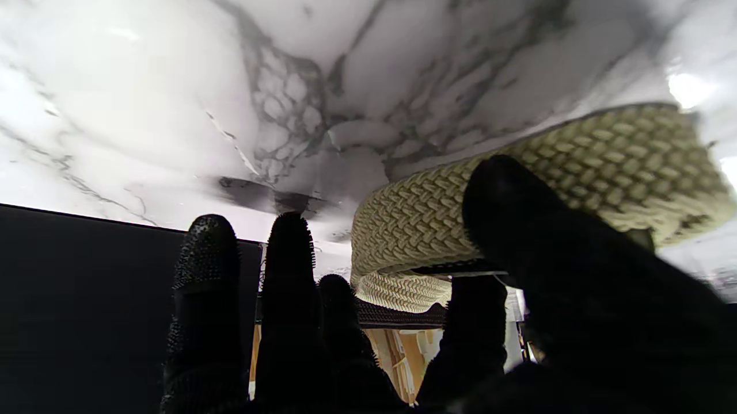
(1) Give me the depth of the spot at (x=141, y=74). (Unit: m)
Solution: About 0.072 m.
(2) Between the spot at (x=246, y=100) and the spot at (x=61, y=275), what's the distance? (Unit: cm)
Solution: About 12.5 cm apart.
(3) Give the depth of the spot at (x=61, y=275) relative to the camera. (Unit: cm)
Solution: Approximately 13.3 cm.
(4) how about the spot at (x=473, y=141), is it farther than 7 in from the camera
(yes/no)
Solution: no
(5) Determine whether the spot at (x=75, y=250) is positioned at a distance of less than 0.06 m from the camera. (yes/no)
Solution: no
